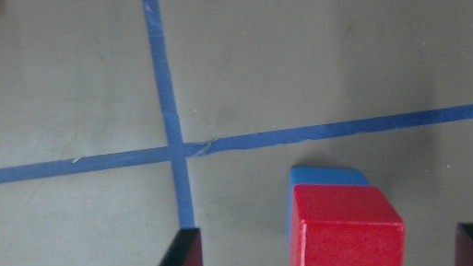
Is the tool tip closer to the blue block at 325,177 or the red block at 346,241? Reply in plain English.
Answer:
The red block sits closer.
